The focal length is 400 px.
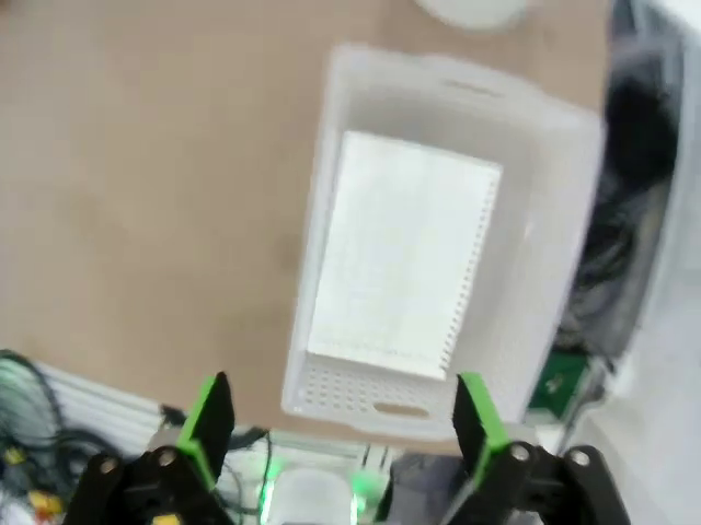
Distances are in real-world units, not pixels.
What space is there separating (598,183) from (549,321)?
1131mm

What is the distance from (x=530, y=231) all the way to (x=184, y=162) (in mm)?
327

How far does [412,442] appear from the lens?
428 mm

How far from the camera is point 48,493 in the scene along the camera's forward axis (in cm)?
62.0

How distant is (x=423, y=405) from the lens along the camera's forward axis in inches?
14.14

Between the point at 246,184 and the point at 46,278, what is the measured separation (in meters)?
0.27

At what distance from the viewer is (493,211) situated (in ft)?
1.14

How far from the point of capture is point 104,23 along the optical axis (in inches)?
11.34

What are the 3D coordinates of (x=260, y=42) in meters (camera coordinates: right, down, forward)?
(-0.079, -0.202, 0.303)

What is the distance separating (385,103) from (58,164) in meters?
0.34

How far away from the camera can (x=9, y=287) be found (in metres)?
0.37

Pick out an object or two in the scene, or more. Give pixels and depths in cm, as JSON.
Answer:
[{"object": "basket", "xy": [329, 164], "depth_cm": 27.1}]

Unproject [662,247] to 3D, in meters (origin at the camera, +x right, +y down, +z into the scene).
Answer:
(1.199, -0.093, 1.200)

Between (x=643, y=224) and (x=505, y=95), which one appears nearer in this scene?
(x=505, y=95)

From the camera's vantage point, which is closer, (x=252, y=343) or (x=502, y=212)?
(x=502, y=212)

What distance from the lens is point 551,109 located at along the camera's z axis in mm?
267

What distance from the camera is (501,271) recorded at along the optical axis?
363 mm
